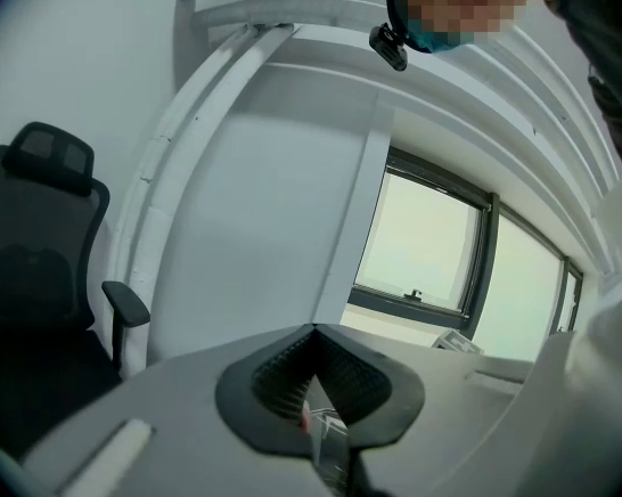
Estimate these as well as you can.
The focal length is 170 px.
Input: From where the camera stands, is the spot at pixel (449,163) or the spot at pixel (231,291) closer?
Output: the spot at pixel (231,291)
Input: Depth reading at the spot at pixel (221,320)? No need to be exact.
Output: 25 in
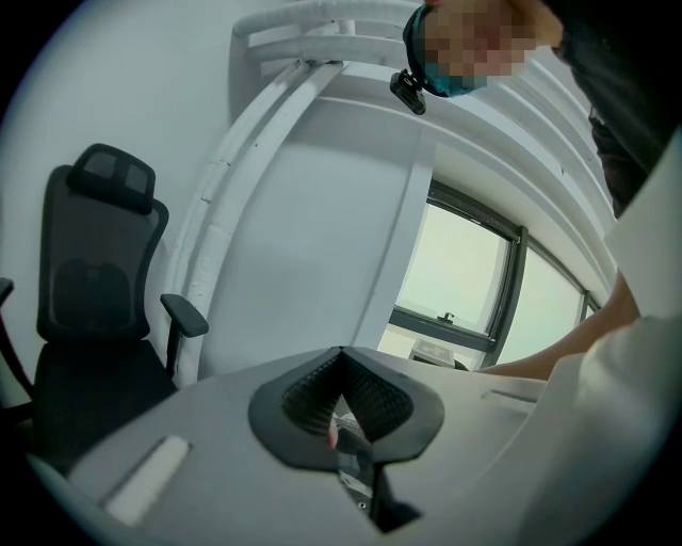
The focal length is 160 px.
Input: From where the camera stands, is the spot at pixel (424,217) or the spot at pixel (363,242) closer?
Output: the spot at pixel (363,242)
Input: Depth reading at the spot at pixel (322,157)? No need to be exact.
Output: 27 in
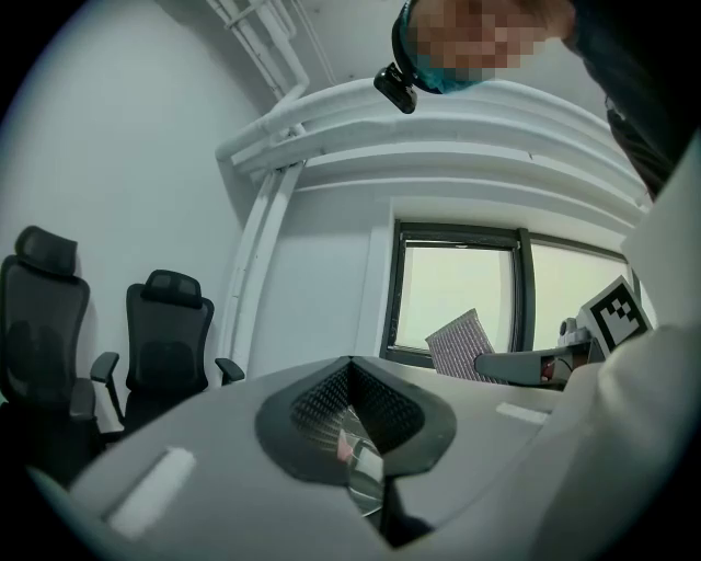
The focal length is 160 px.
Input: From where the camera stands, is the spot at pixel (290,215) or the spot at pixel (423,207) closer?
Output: the spot at pixel (423,207)
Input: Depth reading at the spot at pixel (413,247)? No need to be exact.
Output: 43 in
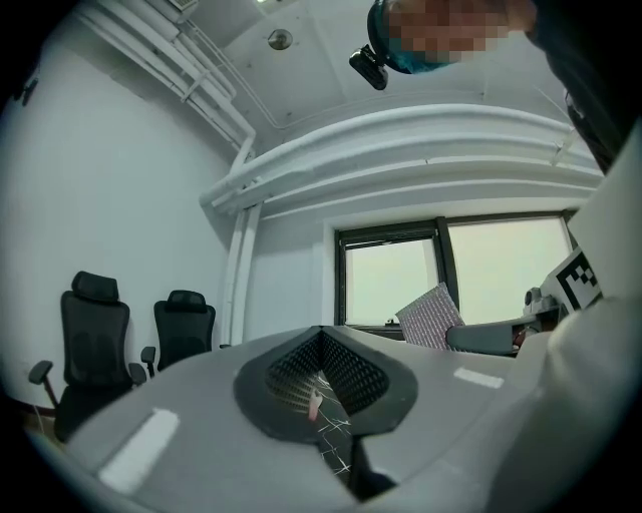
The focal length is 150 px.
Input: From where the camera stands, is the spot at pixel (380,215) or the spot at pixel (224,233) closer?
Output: the spot at pixel (380,215)
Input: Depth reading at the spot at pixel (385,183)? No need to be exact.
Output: 43 in
